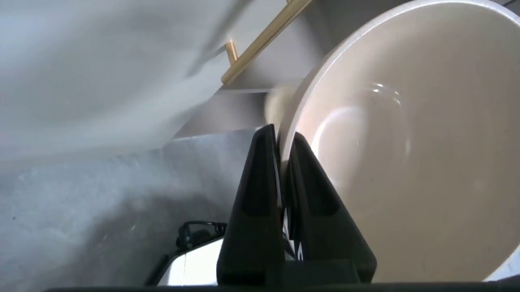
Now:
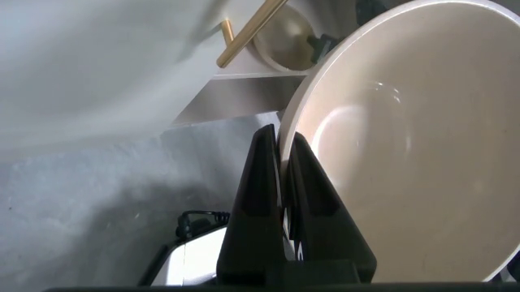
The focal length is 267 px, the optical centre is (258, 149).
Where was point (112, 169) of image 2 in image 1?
[114, 180]
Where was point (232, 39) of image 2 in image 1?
[237, 58]
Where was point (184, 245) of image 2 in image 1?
[185, 255]
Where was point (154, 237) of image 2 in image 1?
[154, 248]
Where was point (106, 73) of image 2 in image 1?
[119, 88]
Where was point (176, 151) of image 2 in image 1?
[177, 163]
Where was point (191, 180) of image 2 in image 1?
[191, 191]
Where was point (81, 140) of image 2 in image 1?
[87, 151]
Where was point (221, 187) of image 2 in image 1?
[221, 199]
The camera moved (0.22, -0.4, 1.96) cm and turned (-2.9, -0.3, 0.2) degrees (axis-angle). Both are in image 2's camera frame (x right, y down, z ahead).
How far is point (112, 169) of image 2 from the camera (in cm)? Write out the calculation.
In image 1: (114, 180)
Lens distortion: small
Without the rotation = (114, 180) rotated by (2.9, 0.3, -0.2) degrees = (117, 167)
Disparity in x = 117 - 112 = 5 px, too small to triangulate
Depth ≈ 68.9 cm
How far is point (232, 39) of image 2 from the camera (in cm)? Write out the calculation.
In image 1: (237, 58)
Lens distortion: small
Without the rotation = (237, 58) rotated by (2.9, 0.3, -0.2) degrees = (238, 43)
Disparity in x = 238 - 232 = 6 px, too small to triangulate
Depth ≈ 24.6 cm
